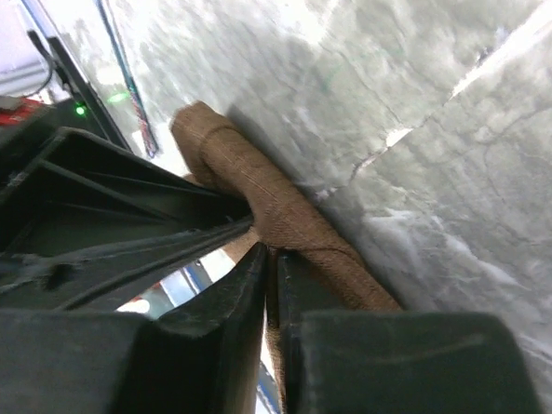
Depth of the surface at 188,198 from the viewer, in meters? Roughly 0.153 meters.
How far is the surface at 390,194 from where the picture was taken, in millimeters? Roughly 104 millimeters.
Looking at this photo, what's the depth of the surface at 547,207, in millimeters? Roughly 70 millimeters.
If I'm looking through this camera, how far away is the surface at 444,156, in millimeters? Roughly 84 millimeters.
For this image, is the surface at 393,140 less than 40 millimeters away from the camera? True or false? False.
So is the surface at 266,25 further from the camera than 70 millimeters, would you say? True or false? True.
